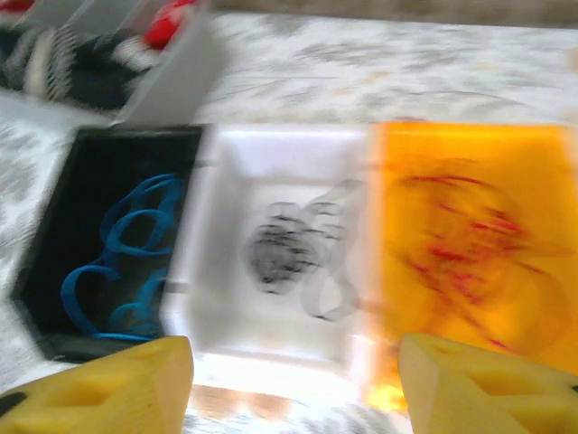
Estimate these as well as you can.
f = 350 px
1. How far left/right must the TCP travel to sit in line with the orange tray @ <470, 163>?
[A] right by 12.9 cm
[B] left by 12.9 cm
[A] right by 12.9 cm
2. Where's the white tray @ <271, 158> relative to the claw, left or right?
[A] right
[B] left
[B] left
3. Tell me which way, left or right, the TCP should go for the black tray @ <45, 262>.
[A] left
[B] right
[A] left
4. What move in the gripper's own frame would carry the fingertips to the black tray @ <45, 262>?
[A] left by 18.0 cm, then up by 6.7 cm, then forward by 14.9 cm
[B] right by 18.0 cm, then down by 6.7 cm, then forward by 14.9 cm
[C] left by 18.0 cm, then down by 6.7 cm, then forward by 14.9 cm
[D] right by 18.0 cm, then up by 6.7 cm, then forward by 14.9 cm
[C] left by 18.0 cm, then down by 6.7 cm, then forward by 14.9 cm
